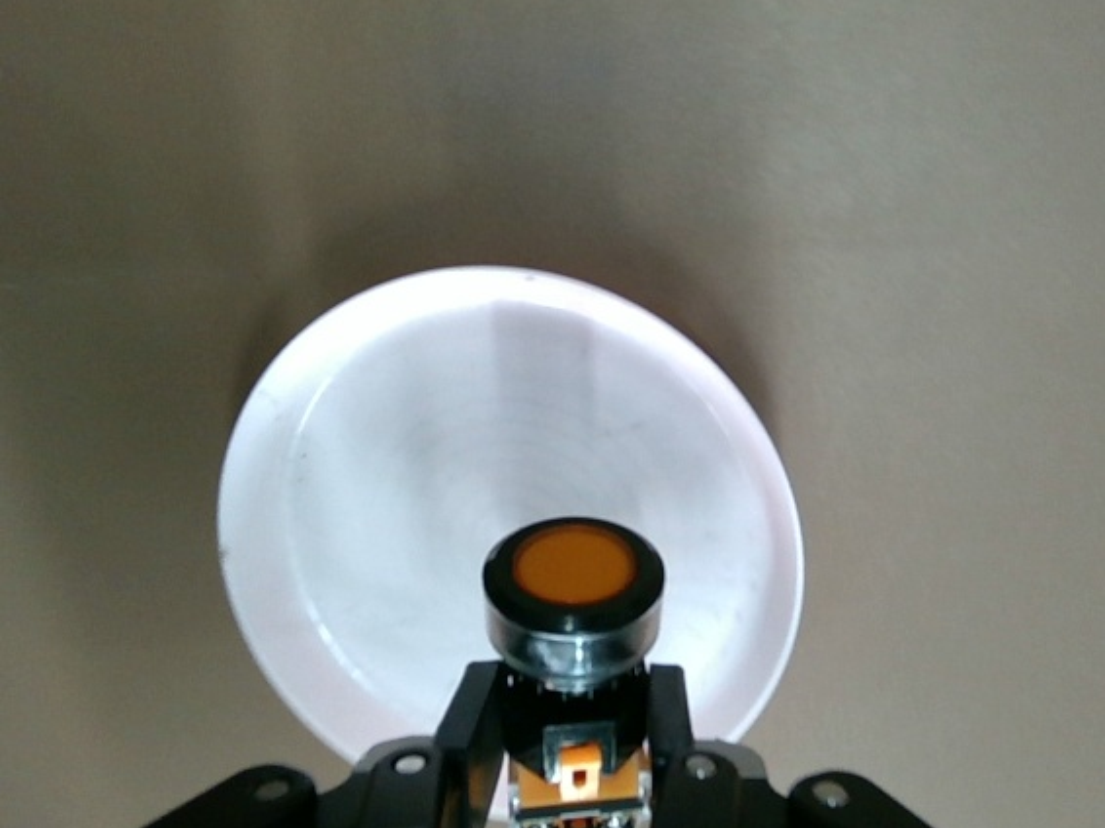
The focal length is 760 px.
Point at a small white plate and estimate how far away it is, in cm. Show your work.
Pixel: (461, 405)
Edge pixels: (220, 524), (791, 492)
Span in the image = √((791 - 220)² + (524 - 492)²) = 572 px
Physical span ≈ 18.0 cm
Depth = focal length · physical span / span in the image = 760 · 18.0 / 572 = 23.9 cm
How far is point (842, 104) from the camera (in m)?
0.21
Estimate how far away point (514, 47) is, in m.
0.21
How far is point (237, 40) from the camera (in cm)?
21.9
